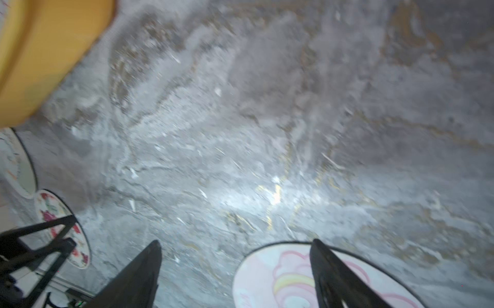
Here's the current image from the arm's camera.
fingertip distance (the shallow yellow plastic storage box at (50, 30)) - 0.22 m
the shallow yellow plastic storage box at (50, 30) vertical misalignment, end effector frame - up by 0.11 m
